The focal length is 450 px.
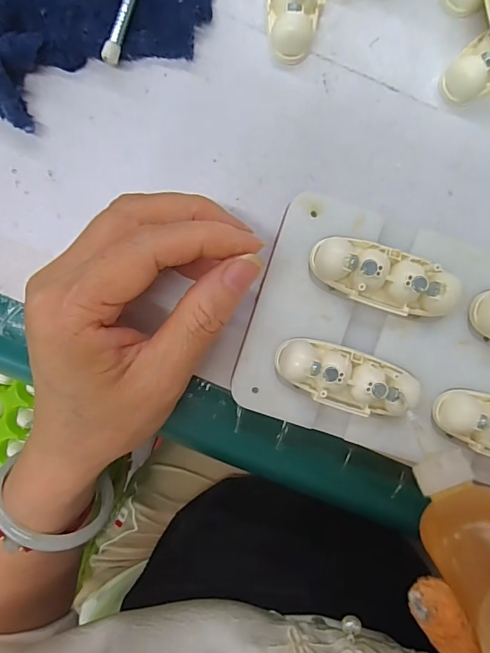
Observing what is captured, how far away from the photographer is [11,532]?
0.212 meters

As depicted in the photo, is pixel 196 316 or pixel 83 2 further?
pixel 83 2

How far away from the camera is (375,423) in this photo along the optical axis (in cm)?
20.4

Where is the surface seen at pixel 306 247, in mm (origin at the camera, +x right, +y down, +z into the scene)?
(27, -34, 200)

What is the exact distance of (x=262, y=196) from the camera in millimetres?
217

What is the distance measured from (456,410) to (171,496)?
283 mm

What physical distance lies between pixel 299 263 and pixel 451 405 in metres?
0.090

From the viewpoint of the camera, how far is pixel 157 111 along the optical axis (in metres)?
0.217

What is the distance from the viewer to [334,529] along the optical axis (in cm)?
30.3

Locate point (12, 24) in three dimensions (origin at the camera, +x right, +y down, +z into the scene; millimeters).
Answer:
(-98, -127, 200)

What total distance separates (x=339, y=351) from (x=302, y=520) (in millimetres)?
173

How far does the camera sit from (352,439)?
20.4 cm

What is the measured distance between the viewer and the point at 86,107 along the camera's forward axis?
0.706 feet

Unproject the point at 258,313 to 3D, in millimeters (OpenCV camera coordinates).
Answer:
(6, -5, 201)

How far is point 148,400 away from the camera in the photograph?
16.9cm

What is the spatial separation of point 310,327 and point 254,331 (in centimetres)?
2.5

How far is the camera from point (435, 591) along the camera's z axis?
14.5 centimetres

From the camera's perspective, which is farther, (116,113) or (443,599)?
(116,113)

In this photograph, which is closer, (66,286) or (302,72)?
(66,286)

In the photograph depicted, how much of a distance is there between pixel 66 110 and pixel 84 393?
0.449ft

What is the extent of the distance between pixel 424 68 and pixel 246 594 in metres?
0.313
